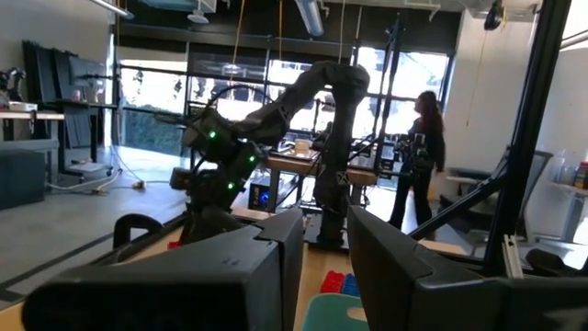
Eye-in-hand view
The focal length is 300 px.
[request] So how far away from us is the point at (493, 67) in this picture?
[reply] Judging by eye, the point at (493, 67) is 12.4ft from the camera.
[request] How far is the point at (65, 20) from me, looking through this camera?
[reply] Seen from the camera, the point at (65, 20) lies at a depth of 13.3ft.
[request] Estimate how far from the lens the point at (169, 152) is.
[reply] Along the camera's viewing axis, the point at (169, 152) is 15.6ft out.
[request] From this vantage point, how far off is the point at (105, 165)?
[reply] The distance between the lens and the point at (105, 165) is 12.5ft.
[request] Depth estimate for the point at (547, 56), please.
[reply] The camera is separated from the point at (547, 56) by 1.9ft.
[request] What is the distance between the point at (169, 152) and the point at (105, 165), measured point to point?
[reply] The point at (105, 165) lies at a distance from the point at (169, 152) of about 3.5ft.
[request] How far away from the viewer does the point at (145, 142) sit?
[reply] The scene depth at the point at (145, 142) is 15.8ft.
[request] Measure the straight-line distance from the point at (145, 142) to the point at (547, 56).
[reply] A straight line from the point at (145, 142) to the point at (547, 56) would be 16.9ft long.
